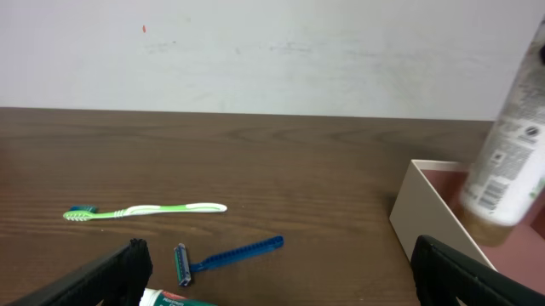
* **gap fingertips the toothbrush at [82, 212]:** 13.0 inches
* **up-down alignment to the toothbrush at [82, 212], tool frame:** down by 5.4 inches
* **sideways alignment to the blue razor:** left by 0.2 inches
